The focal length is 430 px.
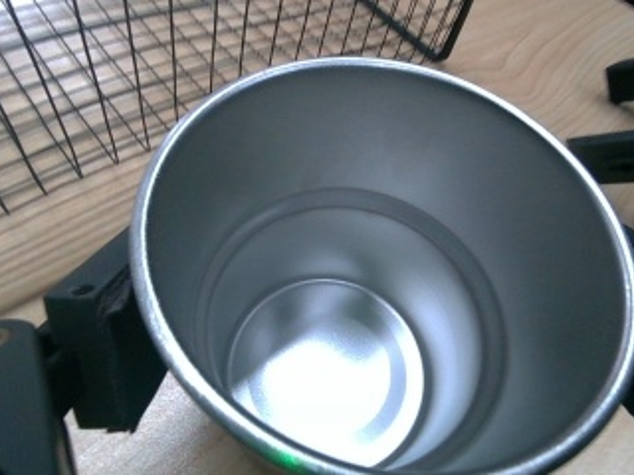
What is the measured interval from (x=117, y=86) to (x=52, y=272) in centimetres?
9.7

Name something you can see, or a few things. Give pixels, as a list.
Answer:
- empty cup [361,297]

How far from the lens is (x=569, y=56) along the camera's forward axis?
0.920ft

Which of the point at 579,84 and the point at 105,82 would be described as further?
the point at 579,84

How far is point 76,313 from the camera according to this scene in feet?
0.22

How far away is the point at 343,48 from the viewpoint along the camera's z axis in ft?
0.80

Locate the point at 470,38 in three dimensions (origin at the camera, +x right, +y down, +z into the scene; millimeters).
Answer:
(100, -129, 272)

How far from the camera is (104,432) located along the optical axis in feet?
0.41

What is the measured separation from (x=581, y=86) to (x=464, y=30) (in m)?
0.08

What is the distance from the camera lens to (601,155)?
189mm

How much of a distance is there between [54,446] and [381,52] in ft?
0.82

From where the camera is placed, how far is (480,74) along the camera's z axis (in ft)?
0.83

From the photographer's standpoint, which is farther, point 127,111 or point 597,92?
point 597,92

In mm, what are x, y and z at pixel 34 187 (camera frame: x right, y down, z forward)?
(-106, -19, 169)

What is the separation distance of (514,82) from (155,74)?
20.2 centimetres

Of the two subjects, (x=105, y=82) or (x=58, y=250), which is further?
(x=105, y=82)

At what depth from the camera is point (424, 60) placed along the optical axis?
251mm

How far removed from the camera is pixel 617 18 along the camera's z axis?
1.047 ft
